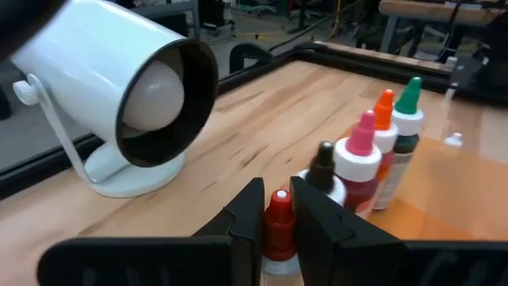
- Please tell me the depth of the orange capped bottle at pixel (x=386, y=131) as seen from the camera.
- About 17 centimeters
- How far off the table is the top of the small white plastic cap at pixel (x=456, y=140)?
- About 5 centimeters
